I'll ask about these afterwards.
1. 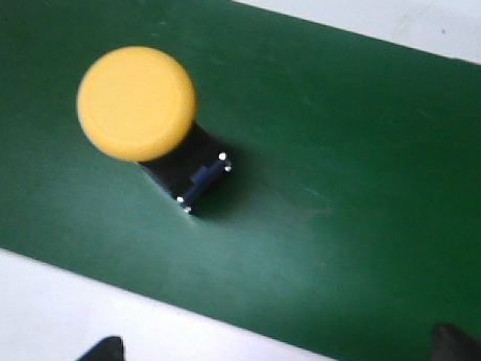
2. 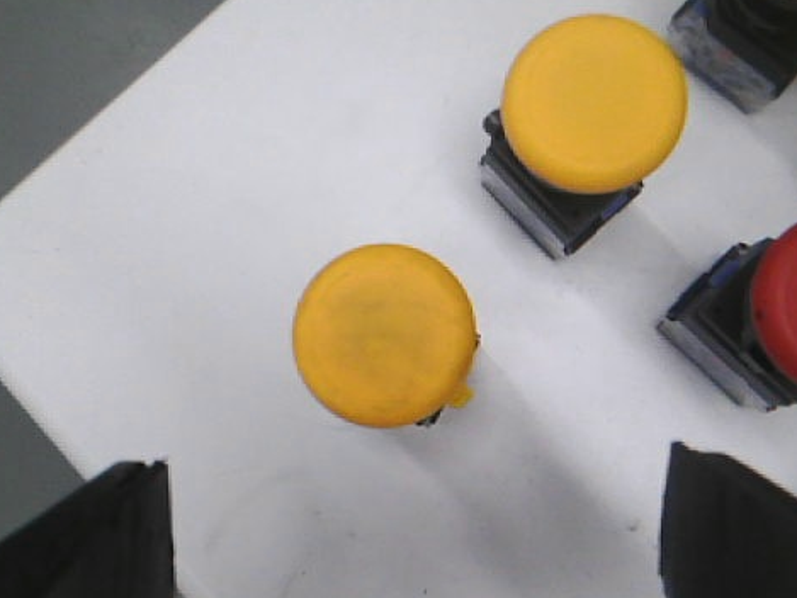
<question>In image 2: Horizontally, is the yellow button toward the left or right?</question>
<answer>Right.</answer>
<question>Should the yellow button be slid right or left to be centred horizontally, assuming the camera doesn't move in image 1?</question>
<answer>Right.</answer>
